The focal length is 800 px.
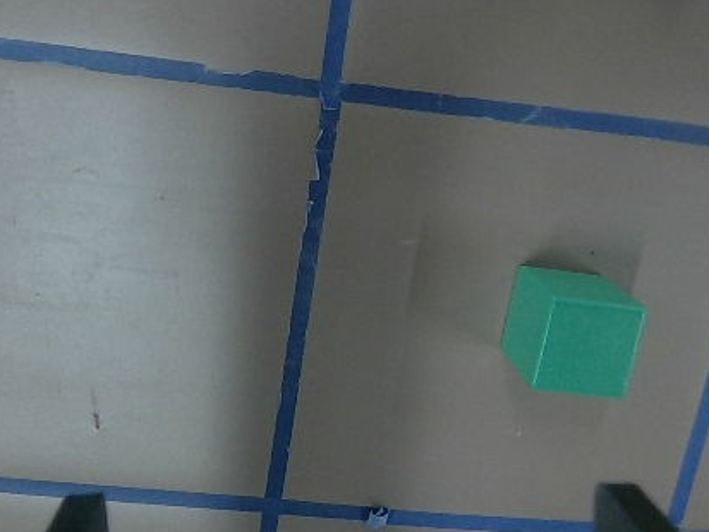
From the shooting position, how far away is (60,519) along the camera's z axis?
0.133 meters

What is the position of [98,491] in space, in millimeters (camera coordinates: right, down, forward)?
(-144, 128, 447)

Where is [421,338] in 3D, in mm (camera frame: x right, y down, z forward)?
(36, 40, 444)

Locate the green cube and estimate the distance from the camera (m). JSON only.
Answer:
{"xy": [570, 330], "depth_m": 0.398}

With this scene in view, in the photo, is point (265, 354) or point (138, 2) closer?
point (138, 2)

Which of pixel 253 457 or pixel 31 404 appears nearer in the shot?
pixel 31 404

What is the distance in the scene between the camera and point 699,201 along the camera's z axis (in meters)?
0.440

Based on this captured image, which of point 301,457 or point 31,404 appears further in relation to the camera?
point 301,457

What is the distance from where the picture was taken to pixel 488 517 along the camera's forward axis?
48.6cm

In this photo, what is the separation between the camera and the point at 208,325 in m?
0.425

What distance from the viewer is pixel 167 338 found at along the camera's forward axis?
16.69 inches

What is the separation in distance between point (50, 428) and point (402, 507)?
0.675ft

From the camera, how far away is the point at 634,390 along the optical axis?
0.472 meters

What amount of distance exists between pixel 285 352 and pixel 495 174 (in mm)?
147

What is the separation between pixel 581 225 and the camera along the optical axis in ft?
1.429

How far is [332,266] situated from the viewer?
42.4 centimetres

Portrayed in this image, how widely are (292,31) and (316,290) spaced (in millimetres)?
136

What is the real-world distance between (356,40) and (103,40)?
0.123 meters
